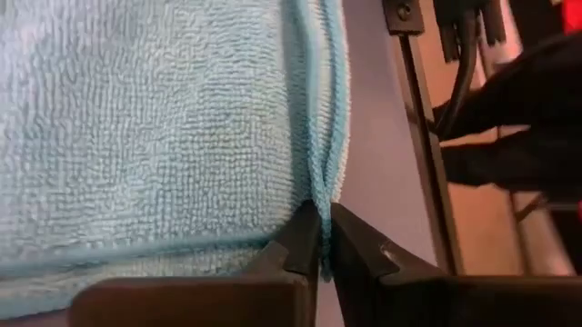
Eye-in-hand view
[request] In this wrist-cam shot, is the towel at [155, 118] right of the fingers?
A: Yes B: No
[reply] B
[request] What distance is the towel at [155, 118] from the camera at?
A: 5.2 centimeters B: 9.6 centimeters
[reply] B
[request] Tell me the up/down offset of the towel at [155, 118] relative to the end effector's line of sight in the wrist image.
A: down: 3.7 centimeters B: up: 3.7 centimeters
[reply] B
